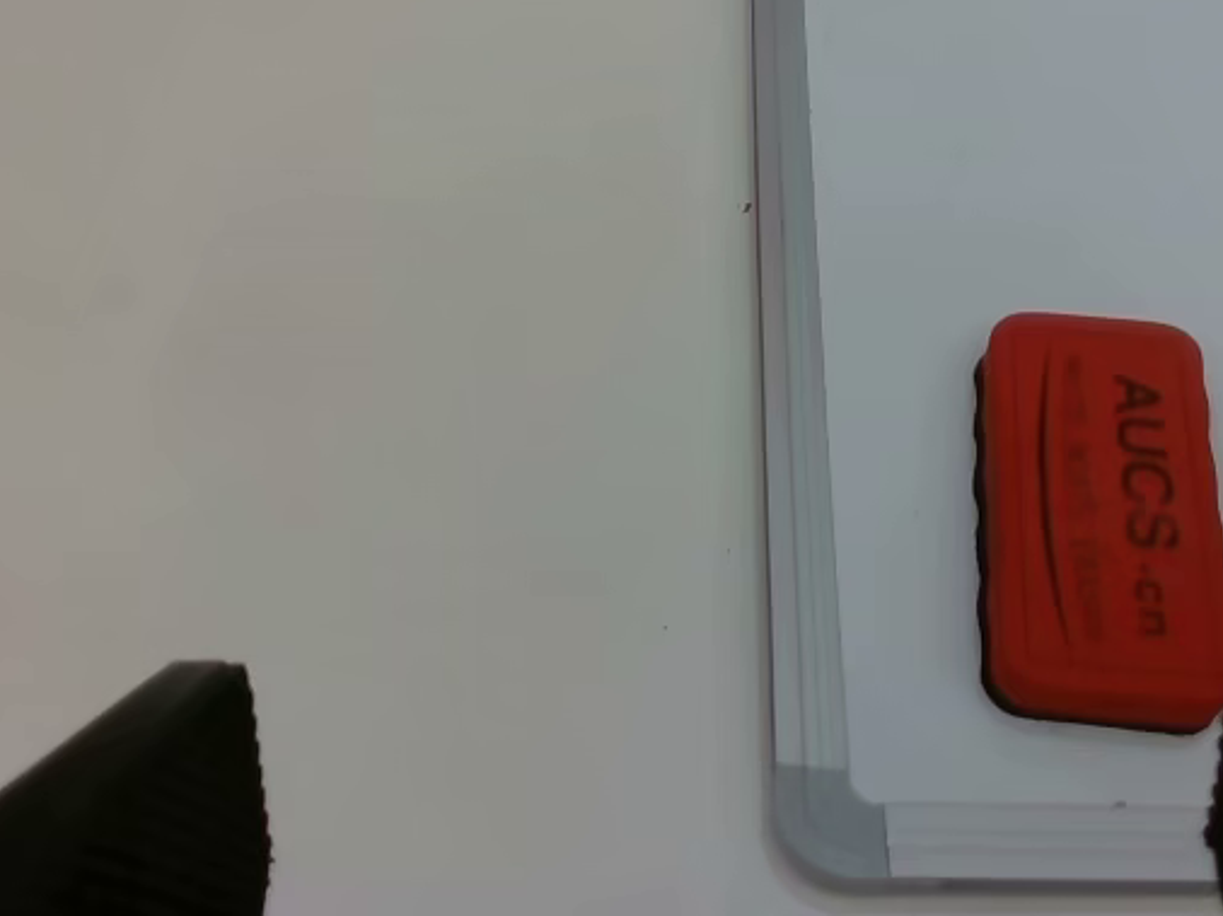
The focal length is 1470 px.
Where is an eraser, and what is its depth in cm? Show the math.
Pixel: (1113, 518)
Endpoints: (1096, 317), (1111, 725)
Apparent span = √((1111 − 1096)² + (725 − 317)²) = 408 px
Real span ≈ 11.0 cm
Distance = focal length × real span / apparent span = 1470 × 11.0 / 408 = 39.6 cm
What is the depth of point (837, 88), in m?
0.490
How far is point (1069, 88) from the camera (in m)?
0.495
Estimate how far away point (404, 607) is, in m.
0.380
